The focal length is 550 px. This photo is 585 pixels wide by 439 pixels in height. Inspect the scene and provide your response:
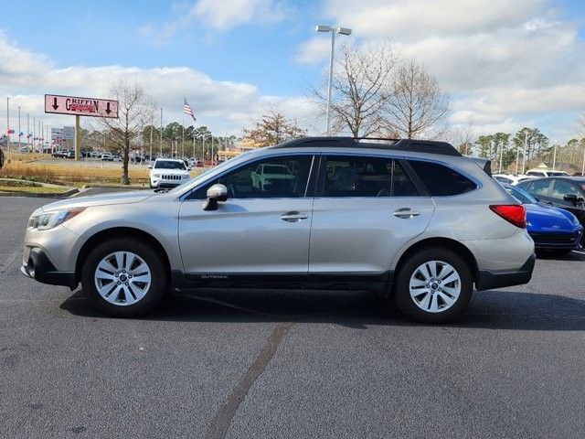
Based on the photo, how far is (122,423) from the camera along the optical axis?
132 inches

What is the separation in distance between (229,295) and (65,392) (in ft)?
9.65

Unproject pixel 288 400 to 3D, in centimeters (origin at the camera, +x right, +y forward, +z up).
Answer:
(-3, 374, -122)

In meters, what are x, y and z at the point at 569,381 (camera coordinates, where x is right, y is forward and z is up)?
(2.13, 4.23, -1.24)

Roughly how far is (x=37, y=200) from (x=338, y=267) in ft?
54.1

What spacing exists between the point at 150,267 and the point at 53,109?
170 ft

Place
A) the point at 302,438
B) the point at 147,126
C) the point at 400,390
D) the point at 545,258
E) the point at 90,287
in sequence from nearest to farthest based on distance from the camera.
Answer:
the point at 302,438 → the point at 400,390 → the point at 90,287 → the point at 545,258 → the point at 147,126

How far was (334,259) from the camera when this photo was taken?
542cm

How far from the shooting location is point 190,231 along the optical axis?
209 inches

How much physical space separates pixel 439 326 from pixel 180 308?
2.72 m

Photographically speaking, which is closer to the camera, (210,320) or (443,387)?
(443,387)

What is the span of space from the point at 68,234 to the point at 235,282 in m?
1.68

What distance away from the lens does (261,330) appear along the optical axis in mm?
5227

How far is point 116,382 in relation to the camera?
12.9 feet

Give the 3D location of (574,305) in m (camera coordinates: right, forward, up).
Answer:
(3.40, 6.63, -1.04)

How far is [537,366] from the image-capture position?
4543mm

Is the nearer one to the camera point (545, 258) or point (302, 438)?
point (302, 438)

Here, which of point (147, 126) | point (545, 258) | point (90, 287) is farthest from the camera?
point (147, 126)

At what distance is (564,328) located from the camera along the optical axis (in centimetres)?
566

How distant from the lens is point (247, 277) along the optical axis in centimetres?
540

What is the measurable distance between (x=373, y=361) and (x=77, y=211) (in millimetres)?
3162

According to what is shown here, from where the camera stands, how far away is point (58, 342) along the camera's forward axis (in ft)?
15.5

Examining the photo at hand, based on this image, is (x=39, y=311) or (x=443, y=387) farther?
(x=39, y=311)
